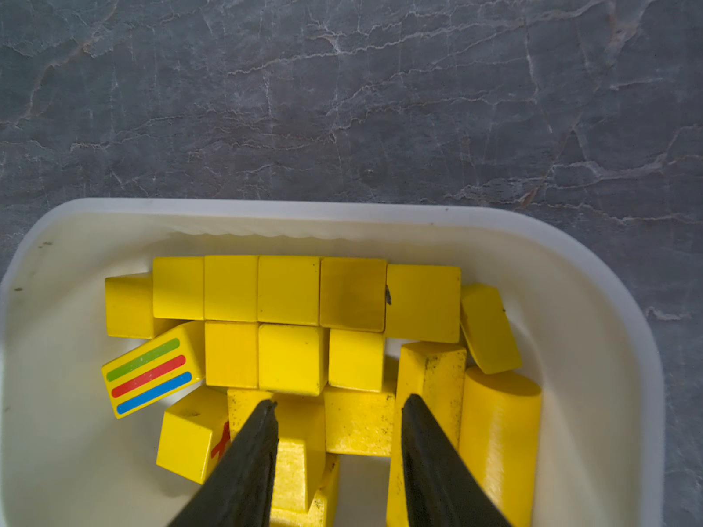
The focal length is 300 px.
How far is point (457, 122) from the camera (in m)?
0.156
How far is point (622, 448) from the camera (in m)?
0.089
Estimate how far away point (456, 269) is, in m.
0.126
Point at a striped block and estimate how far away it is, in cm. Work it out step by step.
Location: (162, 366)
Edge pixels: (108, 392), (203, 346)
Apparent size = √((203 − 108)² + (392 − 346)²) = 106 px
Real size ≈ 6.0 cm
Distance from the camera = focal length × real size ÷ apparent size = 300 × 6.0 ÷ 106 = 17.0 cm
